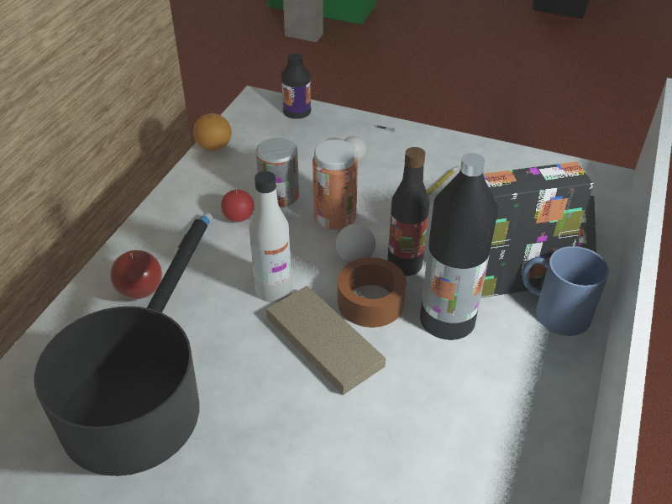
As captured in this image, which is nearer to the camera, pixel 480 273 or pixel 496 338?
pixel 480 273

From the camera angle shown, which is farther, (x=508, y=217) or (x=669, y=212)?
(x=669, y=212)

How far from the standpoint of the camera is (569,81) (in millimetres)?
2986

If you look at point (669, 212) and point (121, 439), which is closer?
point (121, 439)

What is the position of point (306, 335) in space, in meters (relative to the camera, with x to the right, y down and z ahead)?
(-0.045, 0.126, 1.135)

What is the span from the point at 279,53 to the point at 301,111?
1.646 m

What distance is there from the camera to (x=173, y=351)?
1085 millimetres

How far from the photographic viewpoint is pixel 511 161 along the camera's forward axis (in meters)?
1.490

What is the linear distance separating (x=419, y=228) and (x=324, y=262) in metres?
0.186

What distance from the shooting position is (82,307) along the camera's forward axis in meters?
1.205

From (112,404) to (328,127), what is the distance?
75.9 cm

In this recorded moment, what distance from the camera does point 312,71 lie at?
302.8 cm

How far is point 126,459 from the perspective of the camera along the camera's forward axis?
96.2 centimetres

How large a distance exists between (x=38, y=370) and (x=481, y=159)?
637mm

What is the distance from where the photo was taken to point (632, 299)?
99.2 cm

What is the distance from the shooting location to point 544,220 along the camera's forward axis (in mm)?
1129

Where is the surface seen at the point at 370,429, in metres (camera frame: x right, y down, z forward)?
(0.047, 0.246, 1.042)

